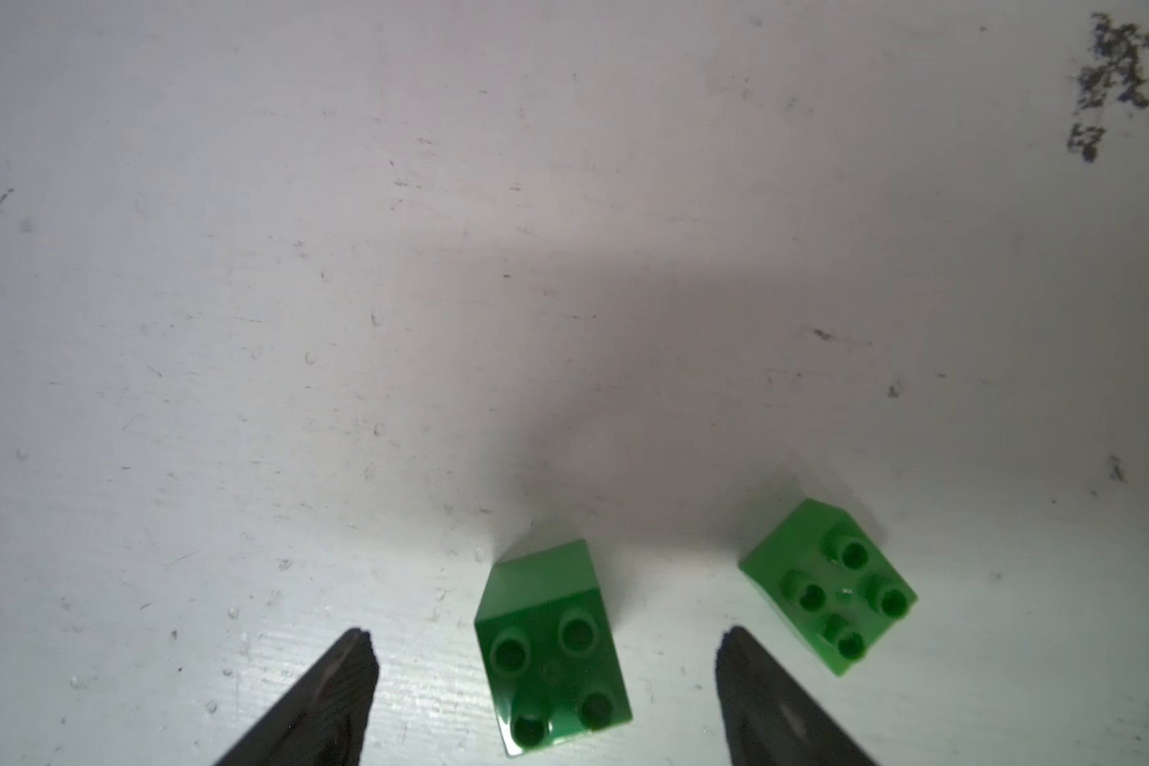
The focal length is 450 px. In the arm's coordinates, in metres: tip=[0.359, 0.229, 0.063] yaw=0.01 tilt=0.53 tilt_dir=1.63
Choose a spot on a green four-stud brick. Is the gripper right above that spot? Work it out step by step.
Green four-stud brick: pixel (555, 665)
Spot straight below the gripper: (551, 622)
Offset right in the picture ≈ 0.001 m
Offset up in the picture ≈ -0.009 m
Picture right, in the arm's axes = (cos(yaw), sin(yaw)) = (cos(0.01), sin(0.01)) = (1.000, 0.010)
Picture up, in the arm's axes = (-sin(yaw), cos(yaw)) = (-0.010, 1.000)
Move = offset right × picture right + offset up × picture up = 0.001 × (1.000, 0.010) + (-0.009) × (-0.010, 1.000) = (0.001, -0.009) m
Target = tip + move = (0.359, 0.229) + (0.001, -0.009) = (0.360, 0.220) m
Length of the move = √(0.001² + (-0.009)²) = 0.009 m
Lined up (within 0.02 m)? 0.009 < 0.02, so yes
